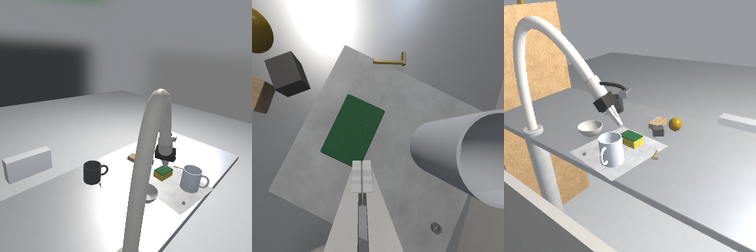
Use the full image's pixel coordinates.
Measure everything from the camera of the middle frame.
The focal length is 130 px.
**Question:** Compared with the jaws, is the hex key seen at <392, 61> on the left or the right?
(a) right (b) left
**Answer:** a

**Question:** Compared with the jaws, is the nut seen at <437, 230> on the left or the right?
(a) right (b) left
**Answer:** a

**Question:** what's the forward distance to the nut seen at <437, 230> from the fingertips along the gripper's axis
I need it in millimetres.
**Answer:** 10 mm.

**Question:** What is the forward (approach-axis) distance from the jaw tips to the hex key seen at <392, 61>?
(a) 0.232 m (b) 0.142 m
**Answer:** b

